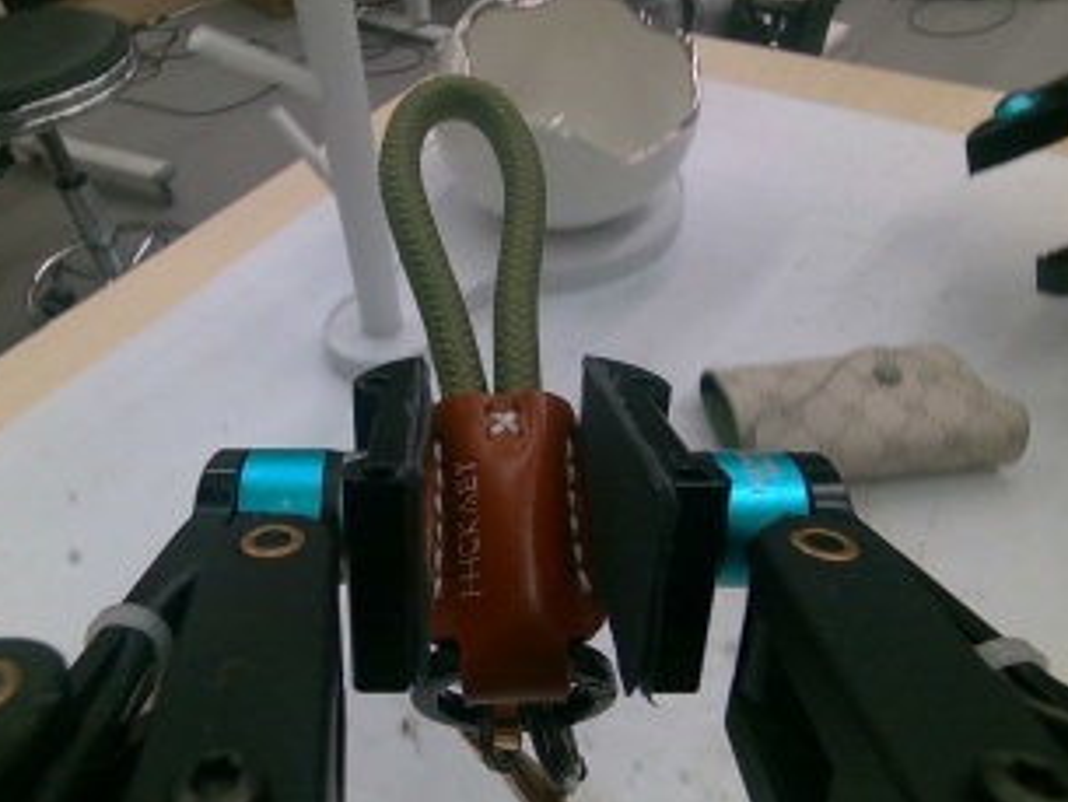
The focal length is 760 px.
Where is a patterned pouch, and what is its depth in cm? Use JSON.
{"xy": [887, 408], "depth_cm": 29.2}
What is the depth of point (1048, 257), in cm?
29.3
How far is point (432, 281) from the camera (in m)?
0.116
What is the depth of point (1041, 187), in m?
0.431
